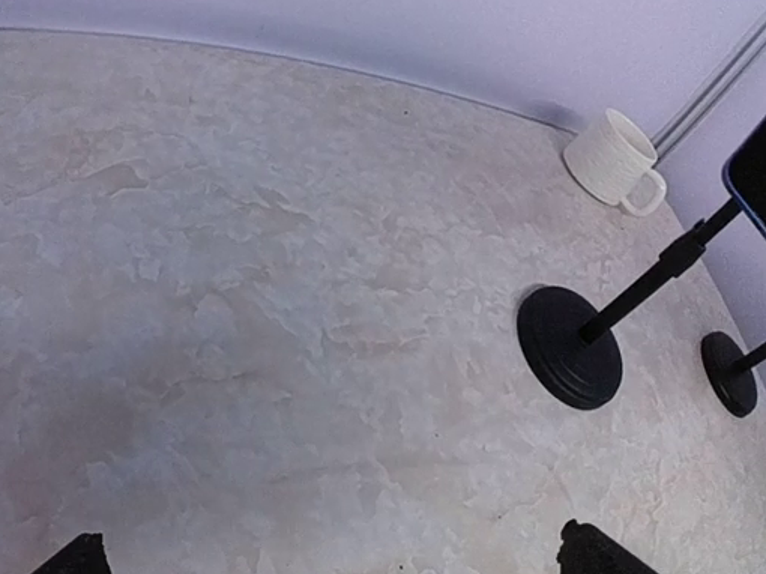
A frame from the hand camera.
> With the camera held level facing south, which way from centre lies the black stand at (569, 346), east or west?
west
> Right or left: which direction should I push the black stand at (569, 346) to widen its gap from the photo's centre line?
right
